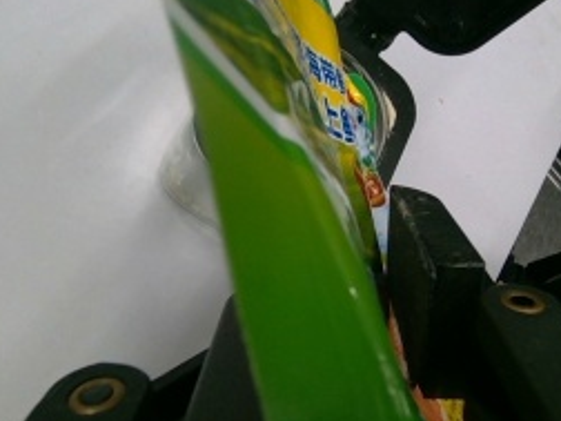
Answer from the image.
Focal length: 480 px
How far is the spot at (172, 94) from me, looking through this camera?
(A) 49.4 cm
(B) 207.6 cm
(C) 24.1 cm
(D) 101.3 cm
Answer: C
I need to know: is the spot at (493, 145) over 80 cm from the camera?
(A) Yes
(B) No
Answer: B
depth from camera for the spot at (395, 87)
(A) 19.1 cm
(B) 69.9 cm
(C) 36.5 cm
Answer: A
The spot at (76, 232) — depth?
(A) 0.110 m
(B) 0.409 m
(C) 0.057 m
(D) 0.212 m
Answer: D
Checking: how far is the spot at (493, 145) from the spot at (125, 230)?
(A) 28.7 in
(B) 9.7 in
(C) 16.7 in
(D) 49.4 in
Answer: B
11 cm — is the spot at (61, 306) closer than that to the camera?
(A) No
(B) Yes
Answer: A
